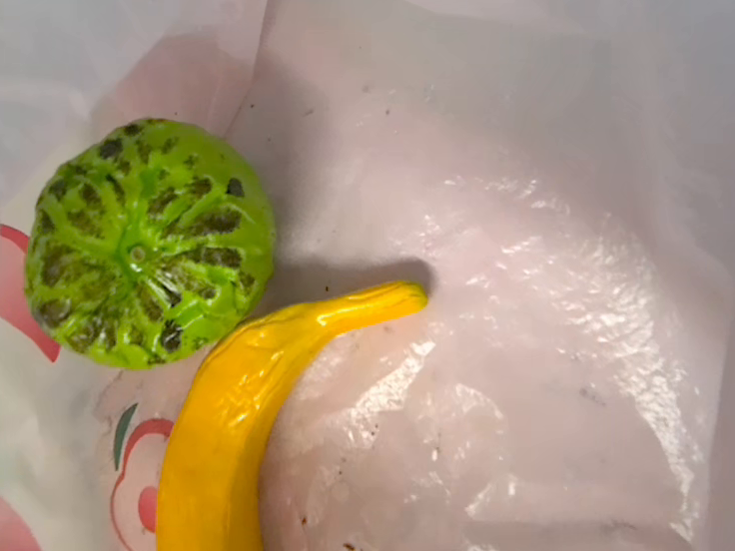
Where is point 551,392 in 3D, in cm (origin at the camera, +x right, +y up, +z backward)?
(5.1, -3.0, -19.6)

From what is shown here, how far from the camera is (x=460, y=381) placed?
0.206 m

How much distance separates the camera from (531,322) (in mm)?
198

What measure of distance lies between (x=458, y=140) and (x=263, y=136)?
69mm

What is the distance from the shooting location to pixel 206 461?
21.9cm

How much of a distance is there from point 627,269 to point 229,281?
11.4cm

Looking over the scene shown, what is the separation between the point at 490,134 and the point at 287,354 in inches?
3.55

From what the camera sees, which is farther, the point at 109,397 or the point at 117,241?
the point at 109,397

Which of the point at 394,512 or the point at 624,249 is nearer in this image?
the point at 624,249

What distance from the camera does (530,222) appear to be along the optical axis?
7.76 inches

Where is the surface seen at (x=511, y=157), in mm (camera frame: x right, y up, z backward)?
(42, 33, -198)

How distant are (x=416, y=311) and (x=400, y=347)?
1.2cm

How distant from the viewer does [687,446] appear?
18.3 centimetres

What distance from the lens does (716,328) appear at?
180 mm

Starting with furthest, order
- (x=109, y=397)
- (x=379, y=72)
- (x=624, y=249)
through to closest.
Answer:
(x=109, y=397) → (x=379, y=72) → (x=624, y=249)

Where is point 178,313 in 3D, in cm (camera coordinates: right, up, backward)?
(-5.8, -1.1, -20.4)

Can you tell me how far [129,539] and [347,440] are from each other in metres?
0.098

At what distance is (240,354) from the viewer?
216 mm

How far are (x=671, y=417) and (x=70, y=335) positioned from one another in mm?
172

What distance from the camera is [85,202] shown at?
199 mm

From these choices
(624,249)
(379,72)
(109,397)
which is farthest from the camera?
(109,397)

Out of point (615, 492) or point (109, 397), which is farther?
point (109, 397)

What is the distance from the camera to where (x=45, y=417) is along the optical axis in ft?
0.876
